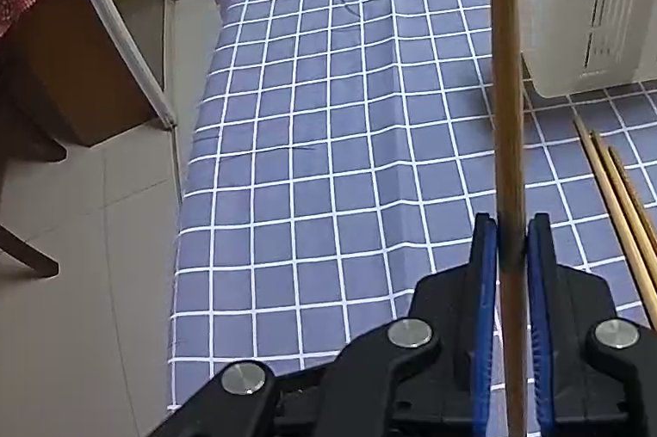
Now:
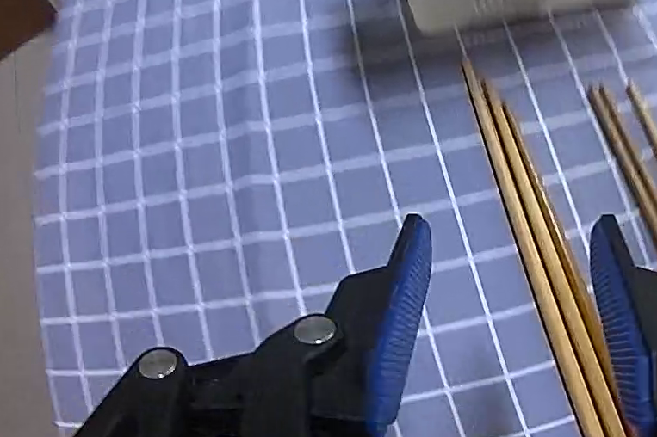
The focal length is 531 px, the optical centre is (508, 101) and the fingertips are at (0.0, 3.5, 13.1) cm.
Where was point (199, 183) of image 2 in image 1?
[350, 207]
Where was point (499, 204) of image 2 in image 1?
[609, 224]
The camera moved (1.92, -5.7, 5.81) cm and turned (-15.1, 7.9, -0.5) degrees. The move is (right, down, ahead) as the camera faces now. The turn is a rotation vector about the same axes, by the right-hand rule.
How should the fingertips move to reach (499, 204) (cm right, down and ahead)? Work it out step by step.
Match in image 1: (609, 224)
Lens distortion: small
Corrected for the turn = (609, 224) rotated by (15.1, -7.9, 0.5) degrees = (532, 81)
Disparity in y = 81 - 204 = -123 px
Pixels from centre = 81 - 101 = -20 px
Depth = (focal length * move down - pixels from centre * move ahead) / disparity = (531 * (-5.7) - (-20) * 5.81) / (-123) = (-3026.7 - (-116.2)) / (-123) = -2910.5 / (-123) = 23.7 cm
Right of the camera = (x - centre x) * depth / focal length = (499 - 508) * 23.7 / 531 = -0.4 cm
Down from the camera = (y - centre y) * depth / focal length = (204 - 101) * 23.7 / 531 = 4.6 cm
Offset = (right, down, depth) - fingertips = (-0.4, 4.6, 23.7) - (0.0, 3.5, 13.1) = (-0.4, 1.1, 10.6) cm
Would closing now pinch that exact spot? no
